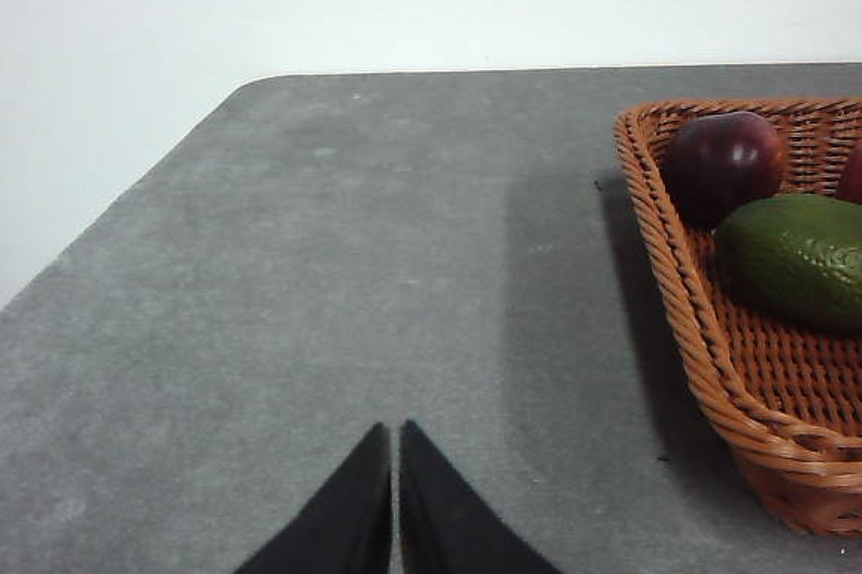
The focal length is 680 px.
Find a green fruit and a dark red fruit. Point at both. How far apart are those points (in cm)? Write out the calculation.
Green fruit: at (791, 248), depth ≈ 28.7 cm
Dark red fruit: at (724, 158), depth ≈ 35.4 cm
Difference across the image ≈ 5.0 cm
Depth difference = 35.4 − 28.7 = 6.7 cm
Distance = √(difference across the image² + depth difference²) = √(5.0² + 6.7²) = 8.4 cm
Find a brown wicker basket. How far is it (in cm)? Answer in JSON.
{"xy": [777, 383], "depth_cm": 27.6}
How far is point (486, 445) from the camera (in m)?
0.272
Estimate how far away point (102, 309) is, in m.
0.371
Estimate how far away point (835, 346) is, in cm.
29.2
